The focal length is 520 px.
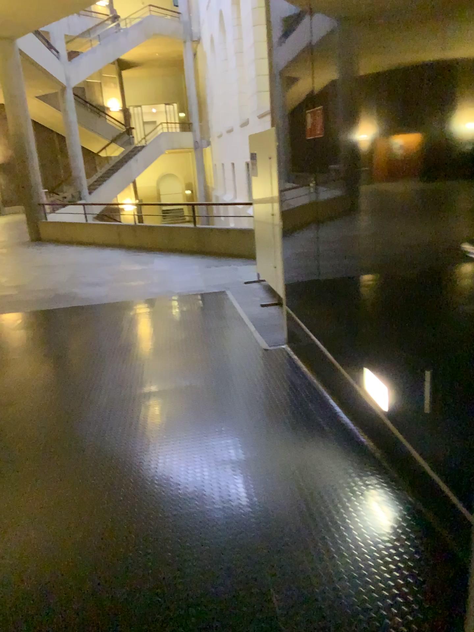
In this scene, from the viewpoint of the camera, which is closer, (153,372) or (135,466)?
(135,466)

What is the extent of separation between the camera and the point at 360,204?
237cm

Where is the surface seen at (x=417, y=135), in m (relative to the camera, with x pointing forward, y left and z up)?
(1.74, -0.60, 0.58)

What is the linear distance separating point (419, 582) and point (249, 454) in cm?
105

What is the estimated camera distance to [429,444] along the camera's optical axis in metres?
1.88

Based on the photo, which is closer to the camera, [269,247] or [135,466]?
[135,466]

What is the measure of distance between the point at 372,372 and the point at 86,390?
1.99 metres

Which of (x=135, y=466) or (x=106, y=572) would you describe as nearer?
(x=106, y=572)

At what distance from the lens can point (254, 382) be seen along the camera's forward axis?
3.52 metres

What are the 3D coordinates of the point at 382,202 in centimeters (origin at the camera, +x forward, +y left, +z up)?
(209, -59, 43)

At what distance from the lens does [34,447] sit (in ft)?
9.18

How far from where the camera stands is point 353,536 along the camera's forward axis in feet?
6.19

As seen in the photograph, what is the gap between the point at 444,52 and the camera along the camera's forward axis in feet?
4.92

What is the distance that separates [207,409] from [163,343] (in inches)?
56.3

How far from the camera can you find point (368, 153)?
2191mm

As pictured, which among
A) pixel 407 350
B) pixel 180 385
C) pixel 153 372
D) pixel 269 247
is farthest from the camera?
pixel 269 247

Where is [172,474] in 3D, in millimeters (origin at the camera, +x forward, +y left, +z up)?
(2418, 292, -762)

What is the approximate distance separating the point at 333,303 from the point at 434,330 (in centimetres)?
126

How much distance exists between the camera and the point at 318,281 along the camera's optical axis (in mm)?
3205

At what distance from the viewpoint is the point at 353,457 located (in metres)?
2.46

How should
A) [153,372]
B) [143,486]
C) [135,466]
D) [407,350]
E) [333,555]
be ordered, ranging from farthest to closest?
[153,372] → [135,466] → [143,486] → [407,350] → [333,555]

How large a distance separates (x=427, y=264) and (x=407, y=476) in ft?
2.97

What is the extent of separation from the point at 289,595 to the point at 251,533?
1.10 ft
